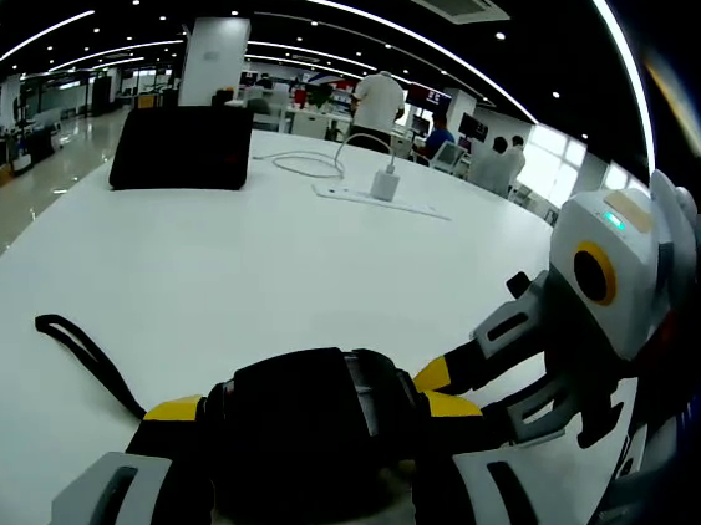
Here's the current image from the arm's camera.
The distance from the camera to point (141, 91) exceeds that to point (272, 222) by 306 cm.
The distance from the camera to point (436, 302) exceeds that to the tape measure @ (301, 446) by 21 cm.
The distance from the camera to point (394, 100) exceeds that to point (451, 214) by 210 cm.
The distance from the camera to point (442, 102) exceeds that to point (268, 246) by 315 cm.
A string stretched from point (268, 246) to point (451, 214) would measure 46 cm.
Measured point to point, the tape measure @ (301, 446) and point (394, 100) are 332 cm apart.
